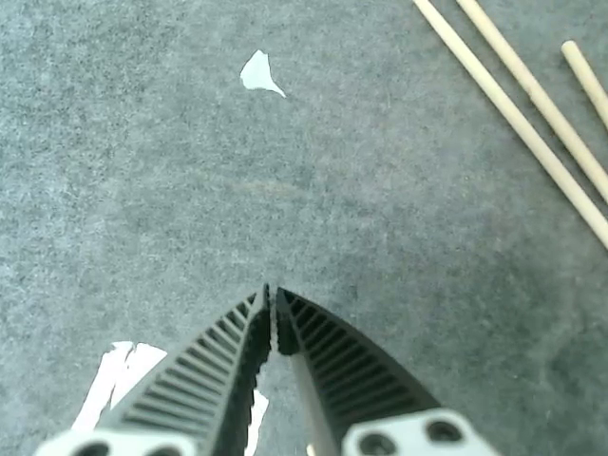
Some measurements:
In the real scene, point <152, 291> and point <592, 213> are separated by 0.19 m, point to point.
Judging by eye, point <592, 213> is 0.18 m from the camera.
Of point <573, 364> and point <100, 156>, the shallower in depth is point <573, 364>.
From where the picture was taken, point <597, 90> is about 0.19 m away.
In the real scene, point <193, 143> and point <597, 90> are separated by 0.18 m, point to point.
A straight line from point <76, 285> to point <100, 156> would be 0.06 m long.
